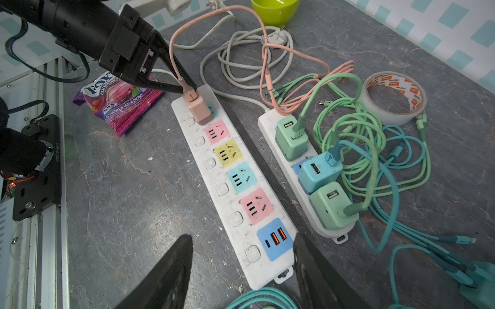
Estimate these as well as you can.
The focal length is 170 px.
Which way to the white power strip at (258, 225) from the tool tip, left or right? Right.
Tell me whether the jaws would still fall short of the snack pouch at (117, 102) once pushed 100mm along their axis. Yes.
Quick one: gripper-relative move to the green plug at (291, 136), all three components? Right: 57mm, then up: 7mm, then forward: 133mm.
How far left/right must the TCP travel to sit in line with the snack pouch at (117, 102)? Left: 244mm.
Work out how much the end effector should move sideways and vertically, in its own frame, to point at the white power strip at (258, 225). Right: 18mm, then down: 90mm.
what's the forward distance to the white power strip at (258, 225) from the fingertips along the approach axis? 93mm.
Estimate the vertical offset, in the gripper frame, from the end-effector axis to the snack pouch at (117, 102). Up: 15mm.
